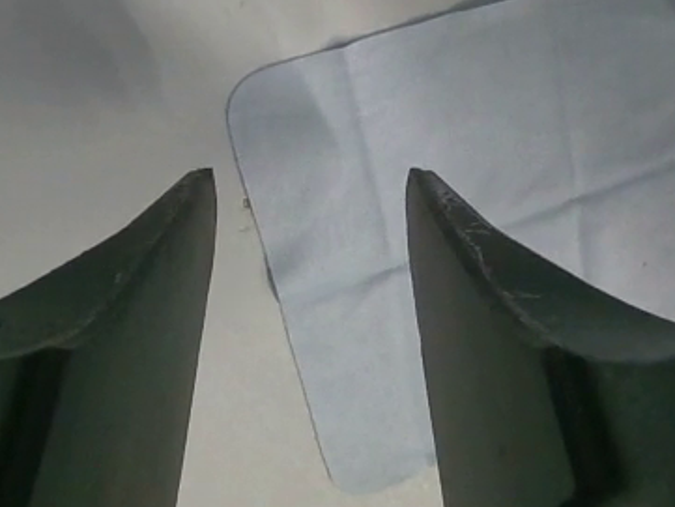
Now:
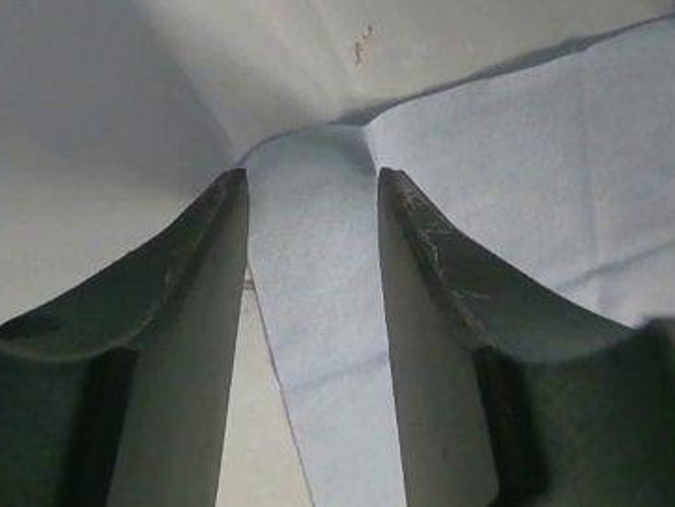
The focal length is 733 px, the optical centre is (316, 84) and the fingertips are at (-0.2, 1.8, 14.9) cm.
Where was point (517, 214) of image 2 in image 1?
[497, 142]
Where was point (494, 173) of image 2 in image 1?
[474, 101]
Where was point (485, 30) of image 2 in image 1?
out of view
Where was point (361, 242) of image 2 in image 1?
[349, 165]
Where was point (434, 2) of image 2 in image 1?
out of view
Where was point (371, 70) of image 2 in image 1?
out of view
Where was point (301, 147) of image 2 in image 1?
[292, 75]
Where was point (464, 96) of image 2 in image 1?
[444, 26]
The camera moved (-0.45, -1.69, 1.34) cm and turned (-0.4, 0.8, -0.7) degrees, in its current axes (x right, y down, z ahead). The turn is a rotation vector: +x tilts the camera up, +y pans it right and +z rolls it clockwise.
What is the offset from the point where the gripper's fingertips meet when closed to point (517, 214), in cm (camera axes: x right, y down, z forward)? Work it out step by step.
Match in image 1: (497, 142)
Lens distortion: small
Without the rotation = (497, 142) rotated by (0.4, -0.8, 0.7) degrees = (485, 139)
Disparity in y = 139 - 214 = -75 px
Pixels from centre = 139 - 84 = 55 px
Depth = (focal length * move down - pixels from centre * move ahead) / disparity = (733 * (-1.69) - 55 * 1.34) / (-75) = (-1238.77 - 73.7) / (-75) = -1312.47 / (-75) = 17.5 cm
Right of the camera = (x - centre x) * depth / focal length = (517 - 316) * 17.5 / 733 = 4.8 cm
Down from the camera = (y - centre y) * depth / focal length = (214 - 84) * 17.5 / 733 = 3.1 cm
Offset = (right, down, depth) - fingertips = (4.8, 3.1, 17.5) - (-0.2, 1.8, 14.9) = (5.0, 1.3, 2.6) cm
Would the fingertips close on that exact spot? no
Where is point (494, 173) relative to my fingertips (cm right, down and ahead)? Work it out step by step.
Match in image 1: (474, 101)
Lens distortion: small
Without the rotation = (474, 101) rotated by (0.4, -0.8, 0.7) degrees = (463, 98)
Disparity in y = 98 - 173 = -75 px
Pixels from centre = 98 - 84 = 14 px
Depth = (focal length * move down - pixels from centre * move ahead) / disparity = (733 * (-1.69) - 14 * 1.34) / (-75) = (-1238.77 - 18.76) / (-75) = -1257.53 / (-75) = 16.8 cm
Right of the camera = (x - centre x) * depth / focal length = (494 - 316) * 16.8 / 733 = 4.1 cm
Down from the camera = (y - centre y) * depth / focal length = (173 - 84) * 16.8 / 733 = 2.0 cm
Offset = (right, down, depth) - fingertips = (4.1, 2.0, 16.8) - (-0.2, 1.8, 14.9) = (4.3, 0.2, 1.9) cm
Would the fingertips close on that exact spot? maybe
